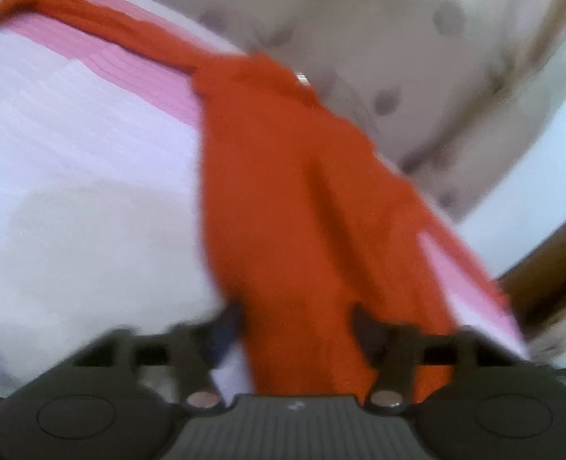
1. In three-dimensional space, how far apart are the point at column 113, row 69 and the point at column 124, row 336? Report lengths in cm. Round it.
~27 cm
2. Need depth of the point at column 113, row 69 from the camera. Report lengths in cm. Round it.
~24 cm
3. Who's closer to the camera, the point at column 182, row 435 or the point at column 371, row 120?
The point at column 182, row 435
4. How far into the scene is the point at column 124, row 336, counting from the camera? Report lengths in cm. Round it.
~9 cm
